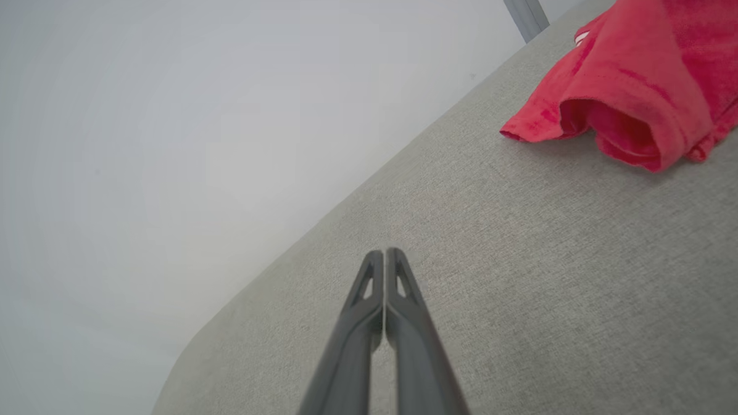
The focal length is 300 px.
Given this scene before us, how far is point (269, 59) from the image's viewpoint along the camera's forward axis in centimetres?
52.2

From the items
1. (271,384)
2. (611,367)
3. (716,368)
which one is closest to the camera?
(716,368)

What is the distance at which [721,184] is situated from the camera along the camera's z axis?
138mm

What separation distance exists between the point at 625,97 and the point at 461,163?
0.156 metres

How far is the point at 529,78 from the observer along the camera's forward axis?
0.317 m

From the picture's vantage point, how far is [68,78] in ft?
1.634

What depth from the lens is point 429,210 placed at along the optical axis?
0.284 meters

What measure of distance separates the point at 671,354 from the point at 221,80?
63.1 centimetres

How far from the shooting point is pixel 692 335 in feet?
0.389

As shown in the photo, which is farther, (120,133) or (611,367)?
(120,133)

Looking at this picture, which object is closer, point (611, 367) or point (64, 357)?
point (611, 367)

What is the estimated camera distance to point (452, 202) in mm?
268

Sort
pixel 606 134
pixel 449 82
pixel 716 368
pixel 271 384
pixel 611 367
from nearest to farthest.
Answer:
pixel 716 368
pixel 611 367
pixel 606 134
pixel 271 384
pixel 449 82

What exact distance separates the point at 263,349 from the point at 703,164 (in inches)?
15.95

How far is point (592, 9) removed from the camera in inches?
13.02

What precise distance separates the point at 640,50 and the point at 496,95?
0.197 metres

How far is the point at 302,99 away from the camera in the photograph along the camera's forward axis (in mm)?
564

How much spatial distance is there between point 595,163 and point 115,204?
0.827 meters

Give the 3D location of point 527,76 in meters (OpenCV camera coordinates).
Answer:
(0.170, -0.140, 0.321)

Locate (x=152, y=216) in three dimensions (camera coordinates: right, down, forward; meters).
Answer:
(-0.476, 0.021, 0.678)

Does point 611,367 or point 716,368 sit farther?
point 611,367

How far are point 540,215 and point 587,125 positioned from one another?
0.062 meters

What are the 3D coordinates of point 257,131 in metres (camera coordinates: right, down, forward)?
(-0.212, -0.146, 0.590)
